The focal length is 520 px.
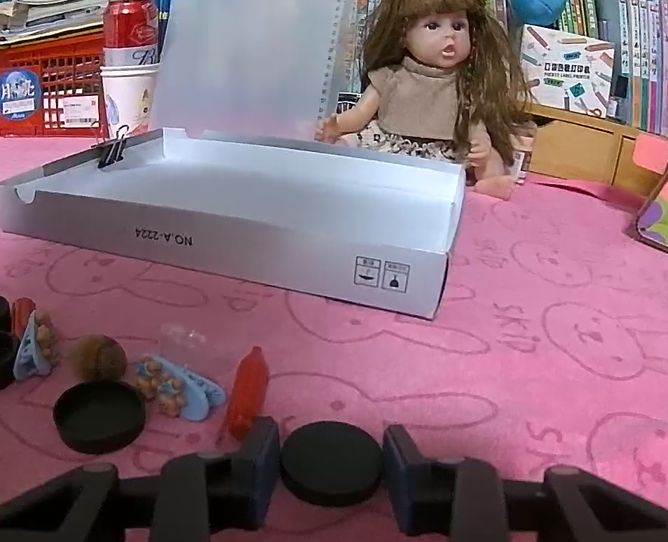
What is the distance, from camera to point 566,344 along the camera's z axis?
249 millimetres

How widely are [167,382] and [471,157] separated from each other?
409mm

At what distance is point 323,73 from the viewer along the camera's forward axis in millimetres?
546

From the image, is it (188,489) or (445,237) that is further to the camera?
(445,237)

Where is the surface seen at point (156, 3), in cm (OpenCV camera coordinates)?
(-22.5, -34.7, 58.2)

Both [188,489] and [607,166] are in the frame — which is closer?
[188,489]

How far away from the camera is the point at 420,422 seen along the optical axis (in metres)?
0.19

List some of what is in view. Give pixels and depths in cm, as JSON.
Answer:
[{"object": "doll", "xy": [428, 73], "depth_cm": 50.8}, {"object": "red clip", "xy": [247, 391], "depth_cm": 18.1}, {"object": "shallow grey box", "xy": [225, 234], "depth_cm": 26.7}, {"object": "black binder clip", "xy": [114, 151], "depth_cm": 42.7}, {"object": "black round lid", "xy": [331, 465], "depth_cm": 15.7}]

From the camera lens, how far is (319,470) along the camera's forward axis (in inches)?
6.07

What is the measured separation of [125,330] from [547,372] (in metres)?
0.20

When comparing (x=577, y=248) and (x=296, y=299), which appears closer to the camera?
(x=296, y=299)

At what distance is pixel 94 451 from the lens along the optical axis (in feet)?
0.50

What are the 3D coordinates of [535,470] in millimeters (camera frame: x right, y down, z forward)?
(73, 70, 167)

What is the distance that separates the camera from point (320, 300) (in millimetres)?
264

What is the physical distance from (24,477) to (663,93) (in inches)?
28.29

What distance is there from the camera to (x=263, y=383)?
0.19 metres

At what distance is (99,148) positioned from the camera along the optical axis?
0.41 m

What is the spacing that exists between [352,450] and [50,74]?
693 mm
